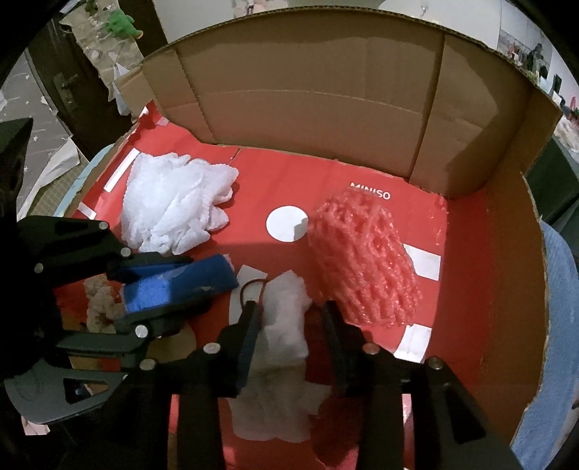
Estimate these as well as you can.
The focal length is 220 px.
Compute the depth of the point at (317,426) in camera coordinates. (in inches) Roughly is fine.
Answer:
4 inches
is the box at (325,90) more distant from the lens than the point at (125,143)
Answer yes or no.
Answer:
no
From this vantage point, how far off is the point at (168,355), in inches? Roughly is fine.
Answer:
5 inches
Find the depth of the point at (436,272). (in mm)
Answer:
135 millimetres
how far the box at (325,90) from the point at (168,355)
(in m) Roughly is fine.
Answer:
0.22 metres
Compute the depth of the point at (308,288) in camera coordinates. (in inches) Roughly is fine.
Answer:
6 inches
